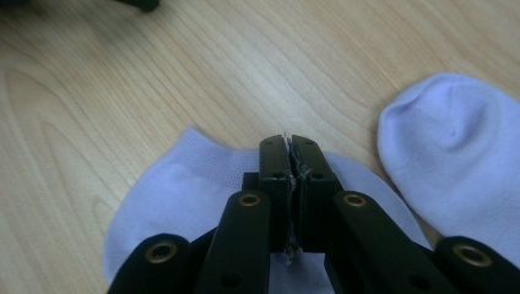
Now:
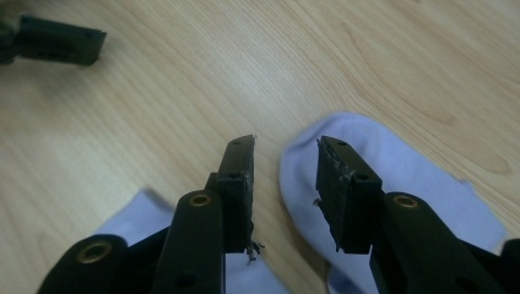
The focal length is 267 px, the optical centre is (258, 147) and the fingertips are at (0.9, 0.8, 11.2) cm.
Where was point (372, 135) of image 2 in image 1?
[490, 99]
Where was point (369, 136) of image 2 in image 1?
[487, 100]
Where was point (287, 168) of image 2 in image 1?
[386, 133]
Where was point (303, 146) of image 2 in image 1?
[403, 110]
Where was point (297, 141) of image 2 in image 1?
[395, 104]
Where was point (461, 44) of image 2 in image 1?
out of view
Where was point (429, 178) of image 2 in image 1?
out of view
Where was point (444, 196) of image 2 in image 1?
out of view
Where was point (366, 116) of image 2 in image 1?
[477, 79]
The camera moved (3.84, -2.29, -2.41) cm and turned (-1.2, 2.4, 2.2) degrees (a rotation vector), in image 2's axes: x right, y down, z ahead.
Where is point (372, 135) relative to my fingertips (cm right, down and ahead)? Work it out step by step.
In image 1: (490, 99)
Lens distortion: small
Without the rotation = (490, 99) rotated by (1.2, -2.4, -2.2) degrees = (470, 87)
Shift in x = 470 − 372 = 98 px
Pixels from centre = 470 − 258 = 212 px
Depth = (focal length × move right − pixels from centre × move ahead) / shift = (267 × 3.84 − 212 × (-2.41)) / 98 = (1025.28 − (-510.92)) / 98 = 1536.2 / 98 = 15.7 cm
Right of the camera = (x − centre x) × depth / focal length = (372 − 258) × 15.7 / 267 = 6.7 cm
Down from the camera = (y − centre y) × depth / focal length = (135 − 147) × 15.7 / 267 = -0.7 cm
From the fingertips = (right, down, depth) − fingertips = (6.7, -0.7, 15.7) − (0.9, 0.8, 11.2) = (5.8, -1.5, 4.5) cm
Between the fingers? no
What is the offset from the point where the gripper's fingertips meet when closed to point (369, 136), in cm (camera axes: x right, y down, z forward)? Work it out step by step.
In image 1: (487, 100)
Lens distortion: small
Without the rotation = (487, 100) rotated by (1.2, -2.4, -2.2) degrees = (467, 88)
Shift in x = 467 − 369 = 98 px
Pixels from centre = 467 − 258 = 209 px
Depth = (focal length × move right − pixels from centre × move ahead) / shift = (267 × 3.84 − 209 × (-2.41)) / 98 = (1025.28 − (-503.69)) / 98 = 1528.97 / 98 = 15.6 cm
Right of the camera = (x − centre x) × depth / focal length = (369 − 258) × 15.6 / 267 = 6.5 cm
Down from the camera = (y − centre y) × depth / focal length = (136 − 147) × 15.6 / 267 = -0.6 cm
From the fingertips = (right, down, depth) − fingertips = (6.5, -0.6, 15.6) − (0.9, 0.8, 11.2) = (5.6, -1.4, 4.4) cm
Between the fingers? no
